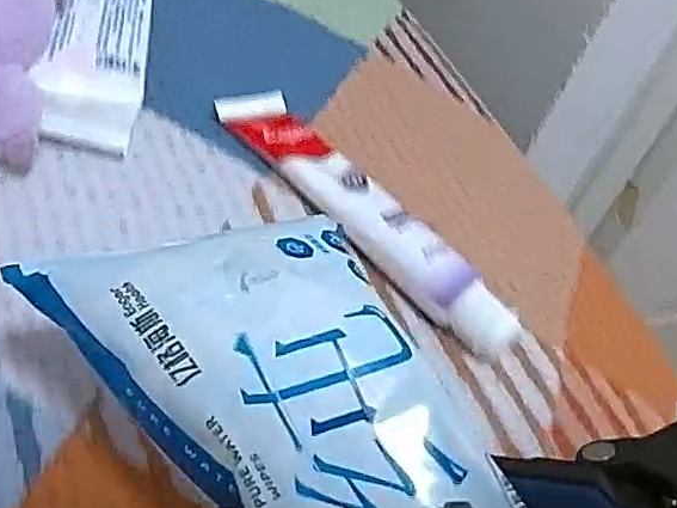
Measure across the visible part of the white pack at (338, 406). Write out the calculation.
True size ≈ 4.7 cm
Edge pixels: (217, 500), (413, 350)
Size in the image = √((413 − 217)² + (500 − 350)²) = 247 px
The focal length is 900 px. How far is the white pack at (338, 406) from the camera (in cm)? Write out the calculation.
Depth = focal length × true size ÷ size in the image = 900 × 4.7 ÷ 247 = 17.1 cm
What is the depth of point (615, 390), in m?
0.304
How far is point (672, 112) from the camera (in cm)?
77.4
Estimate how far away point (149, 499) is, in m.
0.218
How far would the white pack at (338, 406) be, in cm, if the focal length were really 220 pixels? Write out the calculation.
Depth = focal length × true size ÷ size in the image = 220 × 4.7 ÷ 247 = 4.2 cm
